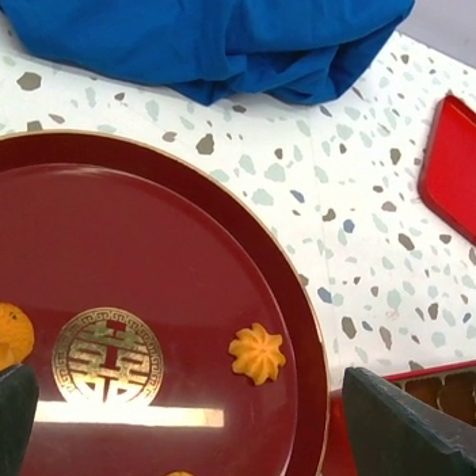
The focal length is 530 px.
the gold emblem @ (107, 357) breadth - 7 cm
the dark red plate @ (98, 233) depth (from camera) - 35 cm
